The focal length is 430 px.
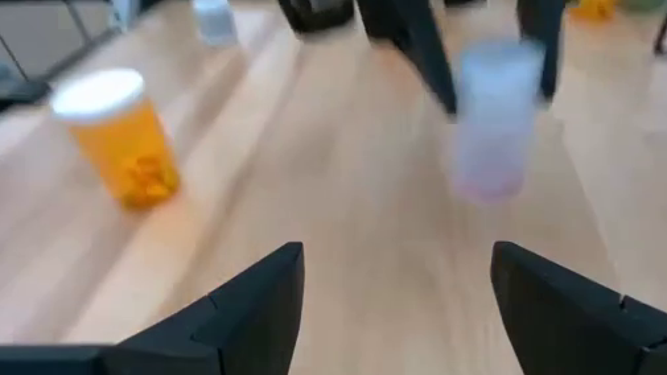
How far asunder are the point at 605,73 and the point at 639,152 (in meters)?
0.101

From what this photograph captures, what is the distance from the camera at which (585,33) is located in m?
0.366

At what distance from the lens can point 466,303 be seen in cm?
17.8

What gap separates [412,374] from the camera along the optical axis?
0.521 ft

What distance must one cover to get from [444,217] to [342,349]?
0.086m

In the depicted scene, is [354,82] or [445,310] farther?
[354,82]

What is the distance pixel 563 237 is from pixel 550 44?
93 mm

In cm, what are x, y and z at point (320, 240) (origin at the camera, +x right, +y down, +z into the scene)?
(-0.6, 2.7, 21.4)

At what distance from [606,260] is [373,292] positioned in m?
0.107

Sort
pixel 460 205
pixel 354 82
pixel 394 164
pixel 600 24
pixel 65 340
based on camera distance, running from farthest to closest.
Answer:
pixel 600 24 > pixel 354 82 > pixel 394 164 > pixel 460 205 > pixel 65 340

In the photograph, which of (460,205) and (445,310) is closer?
(445,310)

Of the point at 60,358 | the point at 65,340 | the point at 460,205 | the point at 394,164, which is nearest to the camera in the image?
the point at 60,358

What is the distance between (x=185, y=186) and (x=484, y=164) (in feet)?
0.565

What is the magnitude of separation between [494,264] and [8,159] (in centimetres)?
33.2

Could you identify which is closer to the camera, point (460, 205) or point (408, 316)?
point (408, 316)

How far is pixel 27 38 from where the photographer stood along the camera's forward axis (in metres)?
2.075

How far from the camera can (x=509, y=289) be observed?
9.4cm

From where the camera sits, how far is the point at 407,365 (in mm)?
162

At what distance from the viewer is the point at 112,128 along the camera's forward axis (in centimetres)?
21.1

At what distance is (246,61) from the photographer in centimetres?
38.9

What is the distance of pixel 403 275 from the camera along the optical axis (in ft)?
0.632

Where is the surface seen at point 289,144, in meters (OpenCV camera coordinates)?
(-0.028, -0.028, 0.281)

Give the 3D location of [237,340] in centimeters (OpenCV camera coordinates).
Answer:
(-1.4, 2.2, 6.4)
